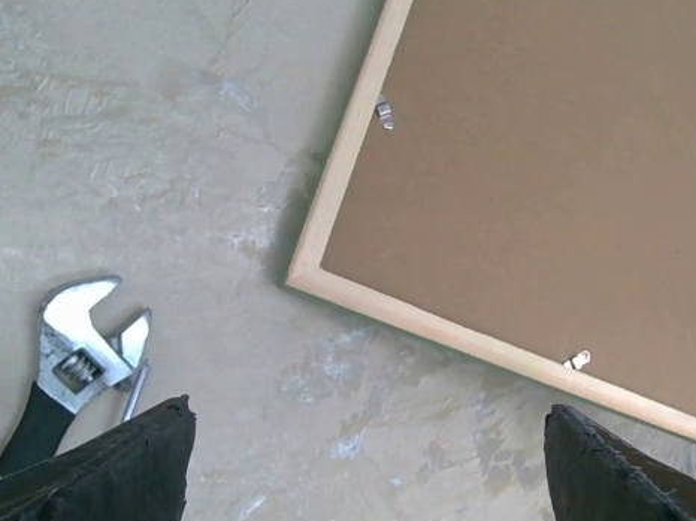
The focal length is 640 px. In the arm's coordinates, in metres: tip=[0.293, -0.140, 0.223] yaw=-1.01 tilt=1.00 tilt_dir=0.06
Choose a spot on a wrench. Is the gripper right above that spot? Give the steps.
Wrench: pixel (88, 363)
Where the gripper would land: (137, 355)
Gap right in the picture ~ -0.021 m
Gap up in the picture ~ -0.003 m
Picture right, in the arm's axes = (cos(yaw), sin(yaw)) = (cos(-1.01), sin(-1.01)) = (0.532, -0.847)
Picture up, in the arm's axes = (-sin(yaw), cos(yaw)) = (0.847, 0.532)
Move = gap right * picture right + gap up * picture up = -0.021 * (0.532, -0.847) + (-0.003) * (0.847, 0.532) = (-0.014, 0.016) m
Goal = tip + move = (0.293, -0.140) + (-0.014, 0.016) = (0.279, -0.124) m
Distance to move = sqrt((-0.014)**2 + 0.016**2) = 0.021 m
Lined up (within 0.02 m)? 0.021 >= 0.02, so no
